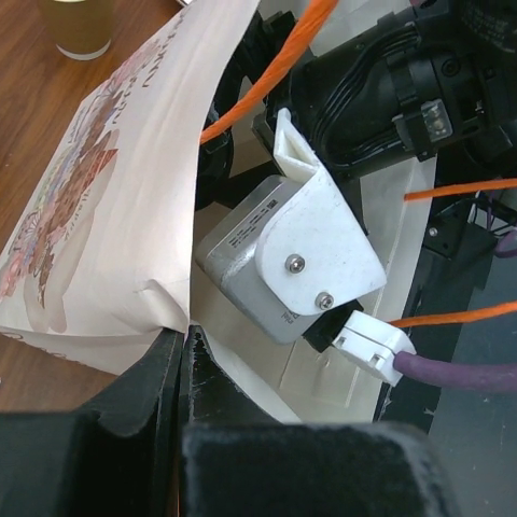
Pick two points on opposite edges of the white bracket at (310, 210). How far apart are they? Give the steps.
Actual span ≈ 2.8 cm
Edge pixels: (257, 242), (340, 193)
Span in pixels = √((340 − 257)² + (242 − 193)²) = 96 px
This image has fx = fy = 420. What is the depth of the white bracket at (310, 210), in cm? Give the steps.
Depth = focal length × actual span ÷ span in pixels = 420 × 2.8 ÷ 96 = 12.2 cm
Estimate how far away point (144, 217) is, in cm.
14.2
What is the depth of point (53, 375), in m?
0.372
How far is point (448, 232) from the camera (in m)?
0.449
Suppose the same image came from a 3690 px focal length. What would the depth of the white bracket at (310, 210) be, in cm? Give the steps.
Depth = focal length × actual span ÷ span in pixels = 3690 × 2.8 ÷ 96 = 107.6 cm
